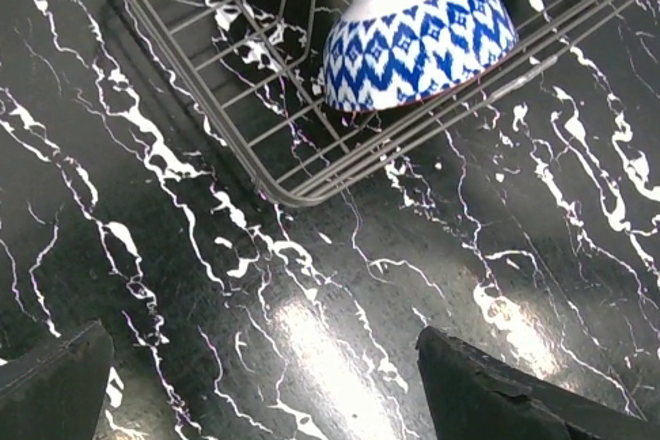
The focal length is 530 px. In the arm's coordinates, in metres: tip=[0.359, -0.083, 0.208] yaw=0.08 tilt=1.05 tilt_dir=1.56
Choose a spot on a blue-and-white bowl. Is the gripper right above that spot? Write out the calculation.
Blue-and-white bowl: at (424, 26)
Where the gripper would land: (222, 352)
Error right in the picture: about 0.093 m
Error up in the picture: about 0.165 m
Picture right, in the arm's axes = (cos(yaw), sin(yaw)) = (cos(0.08), sin(0.08)) = (0.997, 0.080)
Picture up, in the arm's axes = (-sin(yaw), cos(yaw)) = (-0.080, 0.997)
Move = error right * picture right + error up * picture up = 0.093 * (0.997, 0.080) + 0.165 * (-0.080, 0.997) = (0.080, 0.172) m
New position = tip + move = (0.359, -0.083) + (0.080, 0.172) = (0.439, 0.089) m
Distance to move = sqrt(0.080^2 + 0.172^2) = 0.190 m
Lined up (within 0.02 m)? 0.190 >= 0.02, so no
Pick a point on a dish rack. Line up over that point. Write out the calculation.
Dish rack: at (239, 27)
Where the gripper would land: (222, 352)
Error right in the picture: about 0.006 m
Error up in the picture: about 0.227 m
Picture right, in the arm's axes = (cos(yaw), sin(yaw)) = (cos(0.08), sin(0.08)) = (0.997, 0.080)
Picture up, in the arm's axes = (-sin(yaw), cos(yaw)) = (-0.080, 0.997)
Move = error right * picture right + error up * picture up = 0.006 * (0.997, 0.080) + 0.227 * (-0.080, 0.997) = (-0.012, 0.227) m
New position = tip + move = (0.359, -0.083) + (-0.012, 0.227) = (0.347, 0.144) m
Distance to move = sqrt((-0.012)^2 + 0.227^2) = 0.227 m
Lined up to begin with (within 0.02 m)? 0.227 >= 0.02, so no
